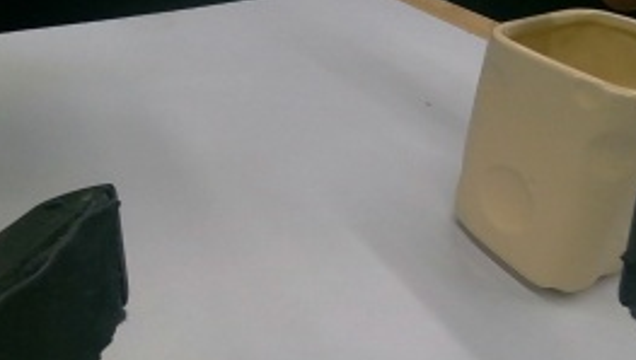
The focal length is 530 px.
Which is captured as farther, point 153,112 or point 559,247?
point 153,112

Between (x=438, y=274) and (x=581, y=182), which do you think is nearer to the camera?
(x=581, y=182)

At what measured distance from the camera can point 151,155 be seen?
13.43 inches

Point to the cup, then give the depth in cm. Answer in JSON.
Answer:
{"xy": [593, 148], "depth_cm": 19.9}

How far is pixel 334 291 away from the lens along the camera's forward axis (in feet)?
0.825

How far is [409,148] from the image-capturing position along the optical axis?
354mm

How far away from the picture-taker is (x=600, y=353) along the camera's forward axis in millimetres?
223

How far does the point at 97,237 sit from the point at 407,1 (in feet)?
2.156

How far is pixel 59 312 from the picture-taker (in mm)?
71

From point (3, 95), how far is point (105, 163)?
0.450 ft

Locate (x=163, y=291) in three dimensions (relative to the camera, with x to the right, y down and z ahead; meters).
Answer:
(-0.073, 0.052, 0.250)

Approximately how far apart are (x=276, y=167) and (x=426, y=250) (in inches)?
4.37

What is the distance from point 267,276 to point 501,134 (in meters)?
0.129

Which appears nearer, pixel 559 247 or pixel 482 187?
pixel 559 247

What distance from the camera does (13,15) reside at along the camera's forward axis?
76.8 cm

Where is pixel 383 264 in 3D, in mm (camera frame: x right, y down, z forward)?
(33, 43, 266)

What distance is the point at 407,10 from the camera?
1.925ft

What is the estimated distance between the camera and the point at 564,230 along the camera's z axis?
0.221m
